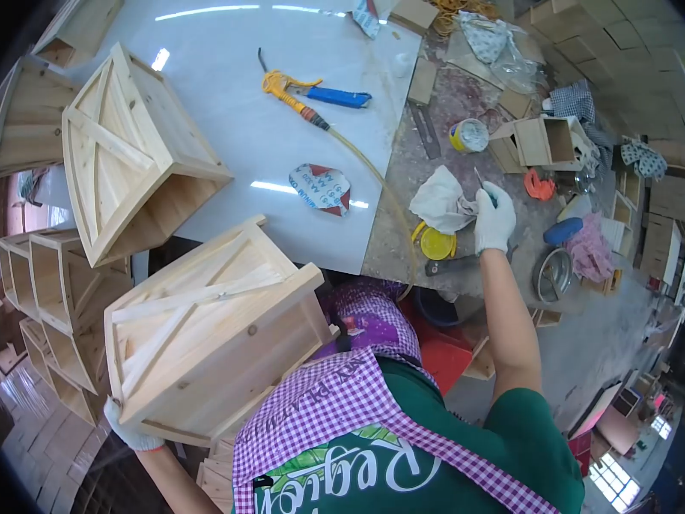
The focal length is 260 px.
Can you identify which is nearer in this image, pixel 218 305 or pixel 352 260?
pixel 218 305

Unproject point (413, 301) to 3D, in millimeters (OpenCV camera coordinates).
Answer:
(279, 176, 1007)

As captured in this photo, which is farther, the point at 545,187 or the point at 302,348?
the point at 545,187

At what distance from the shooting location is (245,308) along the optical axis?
326mm

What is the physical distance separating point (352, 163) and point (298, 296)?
30.2 centimetres

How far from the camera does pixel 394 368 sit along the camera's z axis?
1.179 feet

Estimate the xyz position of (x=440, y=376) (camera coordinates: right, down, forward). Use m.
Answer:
(0.384, 0.473, 0.913)

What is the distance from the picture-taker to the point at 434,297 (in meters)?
1.012

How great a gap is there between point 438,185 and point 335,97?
29.6cm

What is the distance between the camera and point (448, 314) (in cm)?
104.1

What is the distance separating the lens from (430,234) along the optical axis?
1.896 ft

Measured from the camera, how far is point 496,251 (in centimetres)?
39.3

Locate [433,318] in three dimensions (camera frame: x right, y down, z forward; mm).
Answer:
(377, 258, 1030)

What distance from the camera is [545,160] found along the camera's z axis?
38.4 centimetres

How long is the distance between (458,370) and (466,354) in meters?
0.075

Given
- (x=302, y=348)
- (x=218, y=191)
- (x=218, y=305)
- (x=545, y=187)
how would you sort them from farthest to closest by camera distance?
1. (x=545, y=187)
2. (x=218, y=191)
3. (x=302, y=348)
4. (x=218, y=305)

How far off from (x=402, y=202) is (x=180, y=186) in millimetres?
480

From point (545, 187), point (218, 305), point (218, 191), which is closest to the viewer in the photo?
point (218, 305)

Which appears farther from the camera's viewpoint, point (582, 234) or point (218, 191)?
point (582, 234)

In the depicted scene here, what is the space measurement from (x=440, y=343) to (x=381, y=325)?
1.974ft

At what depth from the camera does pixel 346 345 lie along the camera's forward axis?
453mm

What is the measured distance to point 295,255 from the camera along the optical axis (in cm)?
54.0

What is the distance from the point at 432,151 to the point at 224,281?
499 mm
